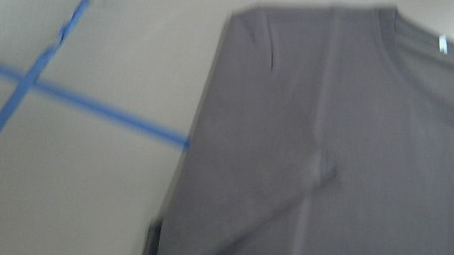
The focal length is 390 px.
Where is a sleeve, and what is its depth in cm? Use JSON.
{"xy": [254, 160], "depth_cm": 33.0}
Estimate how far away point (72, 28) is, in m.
0.348
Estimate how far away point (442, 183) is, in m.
0.361
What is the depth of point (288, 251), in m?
0.305
